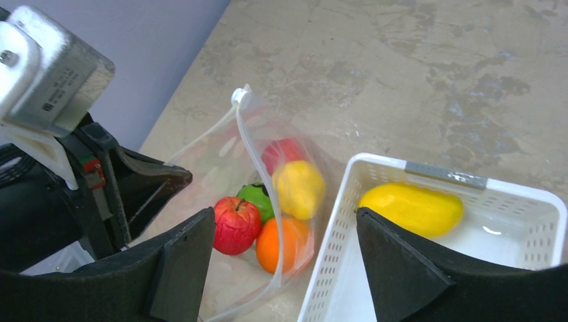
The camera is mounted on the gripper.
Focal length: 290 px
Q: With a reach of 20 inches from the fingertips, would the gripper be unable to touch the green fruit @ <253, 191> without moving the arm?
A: No
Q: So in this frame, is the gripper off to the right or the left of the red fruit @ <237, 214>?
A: right
